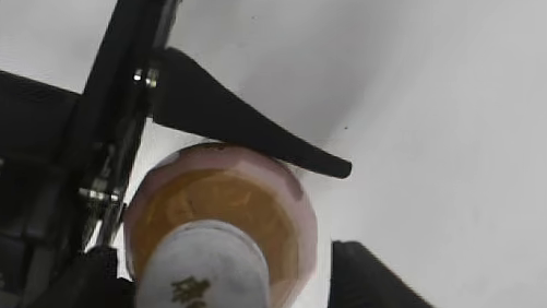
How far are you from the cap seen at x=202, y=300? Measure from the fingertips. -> Something like 1.5 centimetres.
